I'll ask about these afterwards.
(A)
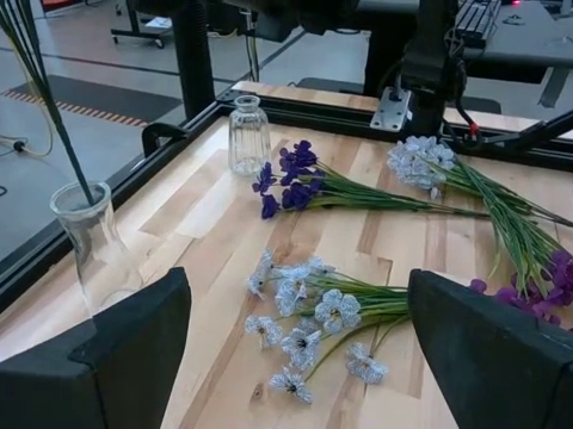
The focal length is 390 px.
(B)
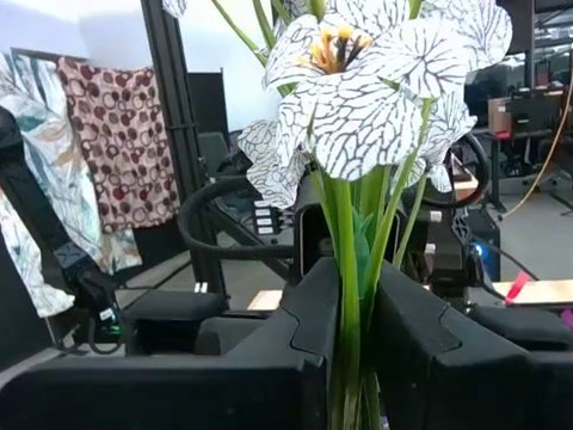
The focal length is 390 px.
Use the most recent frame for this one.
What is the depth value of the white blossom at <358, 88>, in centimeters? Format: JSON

{"answer_cm": 8.2}

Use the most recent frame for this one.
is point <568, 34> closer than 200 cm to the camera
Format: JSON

{"answer": false}

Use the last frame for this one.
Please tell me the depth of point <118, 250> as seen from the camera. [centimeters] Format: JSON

{"answer_cm": 322.9}

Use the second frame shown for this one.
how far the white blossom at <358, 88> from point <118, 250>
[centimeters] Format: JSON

{"answer_cm": 343.5}

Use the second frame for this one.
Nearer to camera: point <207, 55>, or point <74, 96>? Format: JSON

{"answer": "point <74, 96>"}

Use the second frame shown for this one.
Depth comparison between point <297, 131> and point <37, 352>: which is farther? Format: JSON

{"answer": "point <37, 352>"}

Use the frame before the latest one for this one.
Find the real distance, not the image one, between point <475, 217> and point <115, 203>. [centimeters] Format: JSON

{"answer_cm": 47.6}

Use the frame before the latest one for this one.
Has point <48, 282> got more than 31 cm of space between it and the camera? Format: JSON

{"answer": true}

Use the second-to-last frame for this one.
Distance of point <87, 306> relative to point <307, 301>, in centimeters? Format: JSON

{"answer_cm": 22.5}

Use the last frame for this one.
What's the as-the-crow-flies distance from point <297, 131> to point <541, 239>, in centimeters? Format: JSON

{"answer_cm": 346.9}

